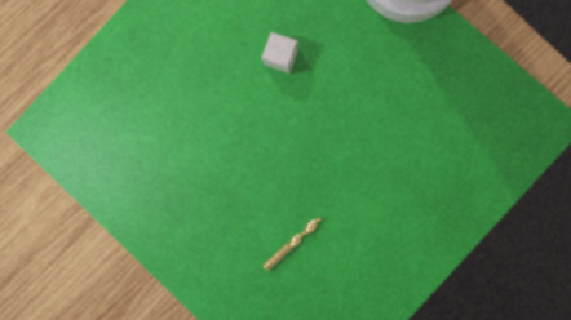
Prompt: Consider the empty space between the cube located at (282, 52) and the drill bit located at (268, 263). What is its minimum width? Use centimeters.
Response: 13.0

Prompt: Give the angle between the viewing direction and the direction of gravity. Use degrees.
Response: 4

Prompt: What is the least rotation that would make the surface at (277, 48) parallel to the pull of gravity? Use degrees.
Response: 90

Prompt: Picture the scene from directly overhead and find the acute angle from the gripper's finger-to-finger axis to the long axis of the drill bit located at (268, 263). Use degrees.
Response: 41

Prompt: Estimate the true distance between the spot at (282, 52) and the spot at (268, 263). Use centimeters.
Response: 18.2

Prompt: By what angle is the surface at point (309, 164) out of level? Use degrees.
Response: 0

